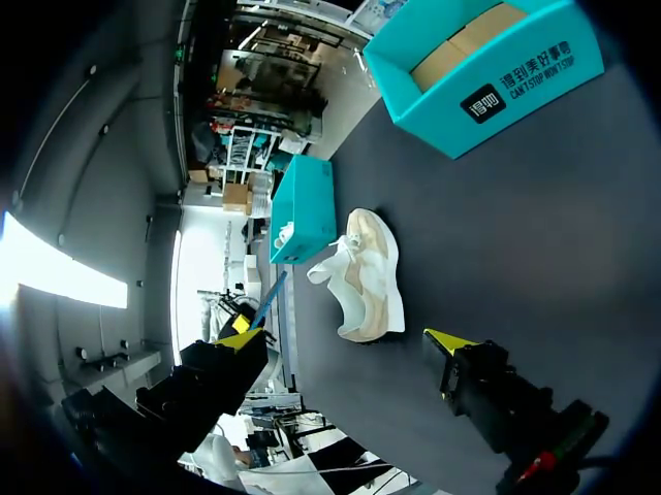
Q: From where the camera stands, is the surface at (196, 254) or the surface at (252, 207) closer?
A: the surface at (252, 207)
Q: What depth does the camera see the surface at (367, 331) at, in m?
A: 0.37 m
Q: Say whether the surface at (339, 220) sits closer to the lens than the surface at (241, 100) does.
A: yep
Q: Which is nearest the camera out of the surface at (253, 88) and the surface at (508, 239)?
A: the surface at (508, 239)
Q: Can you estimate how far the surface at (367, 331) is from the surface at (339, 220), in m?
A: 0.38 m
